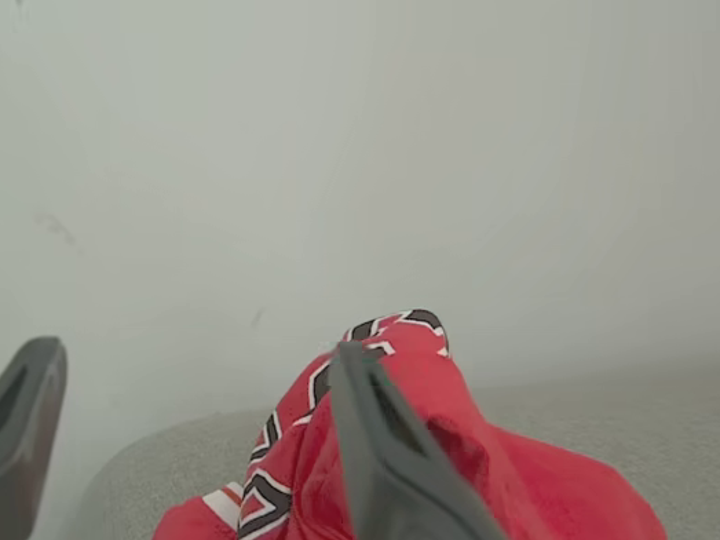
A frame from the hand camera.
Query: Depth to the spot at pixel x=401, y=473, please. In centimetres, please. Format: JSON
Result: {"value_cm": 8.3}
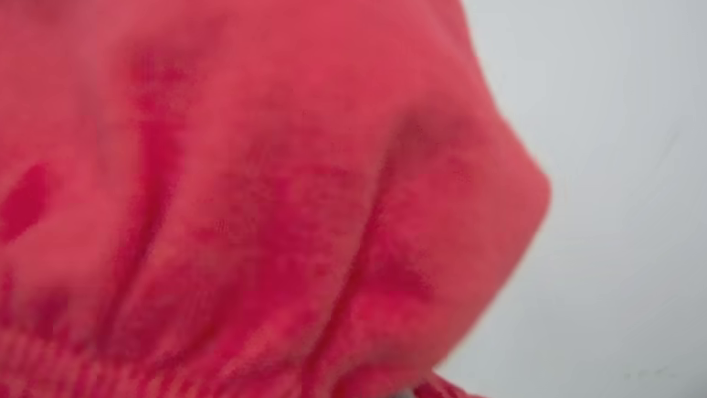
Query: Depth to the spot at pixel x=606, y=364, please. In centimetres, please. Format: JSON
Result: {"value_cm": 53.8}
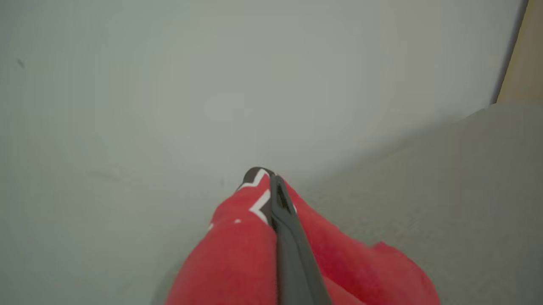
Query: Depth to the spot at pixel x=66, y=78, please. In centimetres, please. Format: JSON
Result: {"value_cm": 24.3}
